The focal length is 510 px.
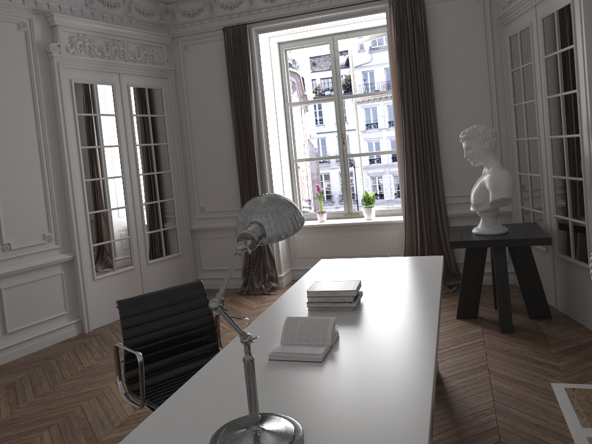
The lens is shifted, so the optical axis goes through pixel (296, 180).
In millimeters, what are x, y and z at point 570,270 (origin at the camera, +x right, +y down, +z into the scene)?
(2238, 735, 4160)

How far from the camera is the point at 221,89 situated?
6.16 m

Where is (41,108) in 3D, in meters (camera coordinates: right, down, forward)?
(-2.42, -0.69, 4.86)

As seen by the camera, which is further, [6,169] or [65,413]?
[6,169]

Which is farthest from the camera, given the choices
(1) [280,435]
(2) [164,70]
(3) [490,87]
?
(2) [164,70]

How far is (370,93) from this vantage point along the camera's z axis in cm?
630

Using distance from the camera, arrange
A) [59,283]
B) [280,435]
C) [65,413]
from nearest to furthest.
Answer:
[280,435], [65,413], [59,283]

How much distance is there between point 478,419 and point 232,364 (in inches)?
63.6

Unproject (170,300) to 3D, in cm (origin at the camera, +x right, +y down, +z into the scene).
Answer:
(-66, 63, 267)

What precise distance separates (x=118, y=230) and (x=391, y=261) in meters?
3.17

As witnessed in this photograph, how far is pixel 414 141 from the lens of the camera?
546 centimetres

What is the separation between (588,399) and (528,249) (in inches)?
59.6

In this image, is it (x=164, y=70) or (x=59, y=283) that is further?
(x=164, y=70)

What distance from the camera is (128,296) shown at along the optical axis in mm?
5525

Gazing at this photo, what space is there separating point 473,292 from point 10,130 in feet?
14.3

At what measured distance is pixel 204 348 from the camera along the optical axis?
2.75 metres

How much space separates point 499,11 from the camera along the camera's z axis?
5051mm

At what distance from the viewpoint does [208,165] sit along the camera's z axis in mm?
6293

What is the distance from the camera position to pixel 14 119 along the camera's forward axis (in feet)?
15.3

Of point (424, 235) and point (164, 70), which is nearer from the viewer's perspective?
point (424, 235)

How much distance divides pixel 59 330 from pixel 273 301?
213cm

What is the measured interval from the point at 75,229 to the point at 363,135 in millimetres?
5573

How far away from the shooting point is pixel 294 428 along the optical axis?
1.47 m
